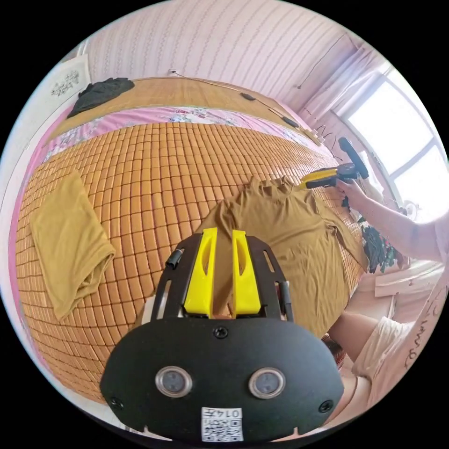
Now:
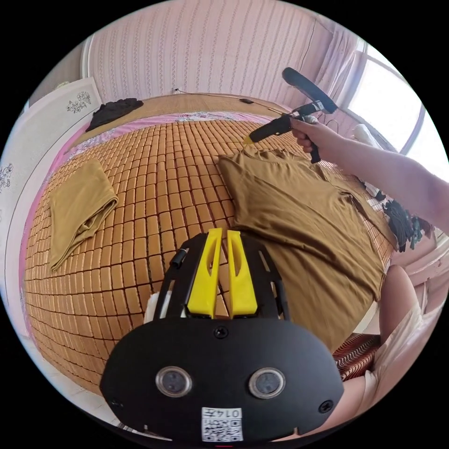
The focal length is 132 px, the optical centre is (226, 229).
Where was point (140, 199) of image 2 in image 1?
[140, 249]
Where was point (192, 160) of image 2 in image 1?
[193, 194]
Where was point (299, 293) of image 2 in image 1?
hidden
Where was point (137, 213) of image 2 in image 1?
[142, 266]
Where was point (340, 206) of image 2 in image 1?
[325, 241]
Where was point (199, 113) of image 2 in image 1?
[198, 111]
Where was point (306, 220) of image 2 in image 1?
[294, 264]
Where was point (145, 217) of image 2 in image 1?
[151, 271]
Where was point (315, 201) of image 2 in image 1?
[304, 242]
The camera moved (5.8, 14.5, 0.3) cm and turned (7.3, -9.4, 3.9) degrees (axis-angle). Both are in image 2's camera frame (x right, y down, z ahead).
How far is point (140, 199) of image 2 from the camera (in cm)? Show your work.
Match in image 1: (140, 249)
Lens distortion: too large to triangulate
Estimated depth ≈ 24.5 cm
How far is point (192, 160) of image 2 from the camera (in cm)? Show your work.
Match in image 1: (193, 194)
Lens distortion: too large to triangulate
Estimated depth ≈ 32.0 cm
